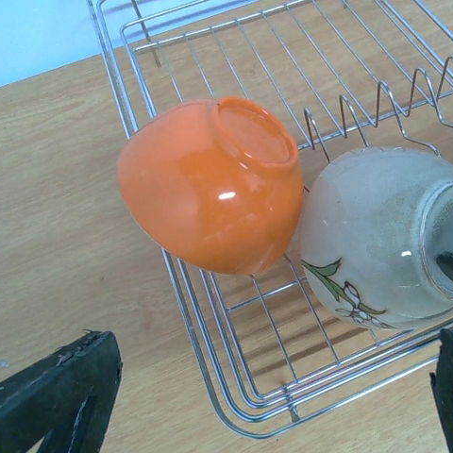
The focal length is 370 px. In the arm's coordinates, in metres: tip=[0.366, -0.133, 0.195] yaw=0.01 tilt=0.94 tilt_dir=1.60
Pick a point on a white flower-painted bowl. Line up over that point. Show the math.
White flower-painted bowl: pixel (386, 208)
Going straight down, the gripper lands at: (280, 393)
Offset right in the picture ≈ 0.053 m
Offset up in the picture ≈ 0.078 m
Picture right, in the arm's axes = (cos(yaw), sin(yaw)) = (cos(0.01), sin(0.01)) = (1.000, 0.010)
Picture up, in the arm's axes = (-sin(yaw), cos(yaw)) = (-0.010, 1.000)
Move = offset right * picture right + offset up * picture up = 0.053 * (1.000, 0.010) + 0.078 * (-0.010, 1.000) = (0.052, 0.079) m
Target = tip + move = (0.366, -0.133) + (0.052, 0.079) = (0.418, -0.054) m
Distance to move = sqrt(0.052^2 + 0.079^2) = 0.095 m
Lined up before the move (within 0.02 m)? 0.095 >= 0.02, so no
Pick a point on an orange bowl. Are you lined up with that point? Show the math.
Orange bowl: pixel (210, 178)
Going straight down, the gripper lands at: (280, 393)
Offset right in the picture ≈ -0.035 m
Offset up in the picture ≈ 0.093 m
Picture right, in the arm's axes = (cos(yaw), sin(yaw)) = (cos(0.01), sin(0.01)) = (1.000, 0.010)
Picture up, in the arm's axes = (-sin(yaw), cos(yaw)) = (-0.010, 1.000)
Move = offset right * picture right + offset up * picture up = -0.035 * (1.000, 0.010) + 0.093 * (-0.010, 1.000) = (-0.036, 0.093) m
Target = tip + move = (0.366, -0.133) + (-0.036, 0.093) = (0.330, -0.040) m
Distance to move = sqrt((-0.036)^2 + 0.093^2) = 0.100 m
Lined up (within 0.02 m)? 0.100 >= 0.02, so no
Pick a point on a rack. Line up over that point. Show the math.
Rack: pixel (351, 75)
Going straight down, the gripper lands at: (280, 393)
Offset right in the picture ≈ 0.075 m
Offset up in the picture ≈ 0.310 m
Picture right, in the arm's axes = (cos(yaw), sin(yaw)) = (cos(0.01), sin(0.01)) = (1.000, 0.010)
Picture up, in the arm's axes = (-sin(yaw), cos(yaw)) = (-0.010, 1.000)
Move = offset right * picture right + offset up * picture up = 0.075 * (1.000, 0.010) + 0.310 * (-0.010, 1.000) = (0.072, 0.311) m
Target = tip + move = (0.366, -0.133) + (0.072, 0.311) = (0.438, 0.178) m
Distance to move = sqrt(0.072^2 + 0.311^2) = 0.319 m
Lined up before the move (within 0.02 m)? 0.319 >= 0.02, so no
